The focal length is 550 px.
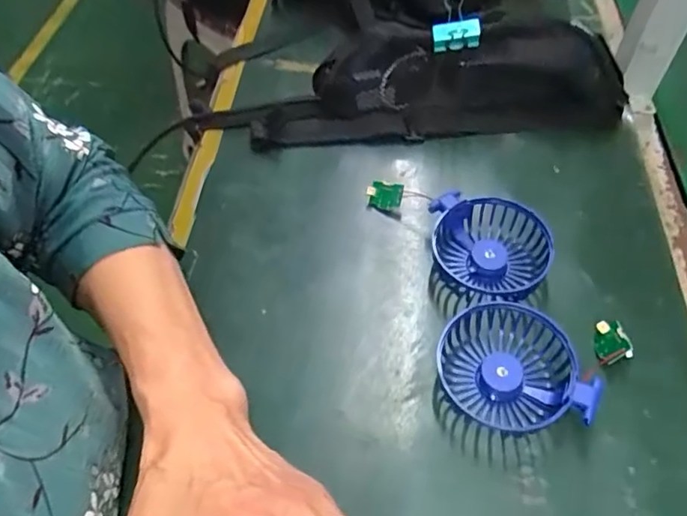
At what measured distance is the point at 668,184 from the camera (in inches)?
18.76

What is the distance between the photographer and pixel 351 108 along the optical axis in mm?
526

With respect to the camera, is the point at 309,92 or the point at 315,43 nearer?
the point at 309,92

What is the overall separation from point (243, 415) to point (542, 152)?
0.35 m

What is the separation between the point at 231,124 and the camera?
1.742 feet

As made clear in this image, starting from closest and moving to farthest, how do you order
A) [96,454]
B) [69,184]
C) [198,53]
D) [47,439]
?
[47,439] < [96,454] < [69,184] < [198,53]

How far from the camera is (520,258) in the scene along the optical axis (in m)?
0.43

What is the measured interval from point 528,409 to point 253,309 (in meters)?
0.21

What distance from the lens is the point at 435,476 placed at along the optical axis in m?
0.35

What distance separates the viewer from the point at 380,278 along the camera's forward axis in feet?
1.40

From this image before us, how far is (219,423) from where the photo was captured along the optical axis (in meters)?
0.29

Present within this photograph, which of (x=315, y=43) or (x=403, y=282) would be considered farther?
(x=315, y=43)

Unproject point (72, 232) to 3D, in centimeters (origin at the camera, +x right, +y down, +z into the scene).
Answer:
(-16.2, -1.5, 34.2)

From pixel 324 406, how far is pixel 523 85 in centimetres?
34.2

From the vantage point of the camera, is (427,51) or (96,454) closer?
(96,454)

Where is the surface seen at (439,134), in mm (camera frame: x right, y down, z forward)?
(90, -115, 514)

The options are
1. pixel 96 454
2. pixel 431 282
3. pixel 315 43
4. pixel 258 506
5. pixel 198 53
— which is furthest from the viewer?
pixel 198 53

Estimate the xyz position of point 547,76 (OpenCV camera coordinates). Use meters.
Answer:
(0.187, -0.166, 0.497)

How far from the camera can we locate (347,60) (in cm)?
52.7

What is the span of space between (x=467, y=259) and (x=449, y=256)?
15 mm

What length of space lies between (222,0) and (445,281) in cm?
84.1

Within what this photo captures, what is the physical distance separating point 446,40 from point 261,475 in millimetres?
392

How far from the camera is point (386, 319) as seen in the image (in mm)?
409
